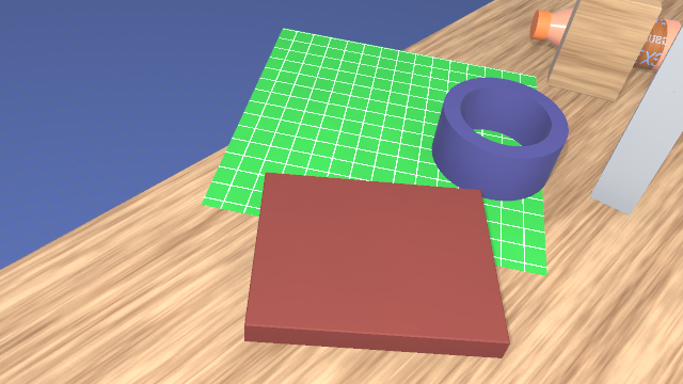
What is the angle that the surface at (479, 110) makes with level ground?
90 degrees
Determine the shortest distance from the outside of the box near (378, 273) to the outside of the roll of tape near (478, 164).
13 millimeters
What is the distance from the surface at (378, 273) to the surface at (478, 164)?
134 millimeters
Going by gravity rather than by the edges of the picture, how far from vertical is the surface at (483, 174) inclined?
0 degrees
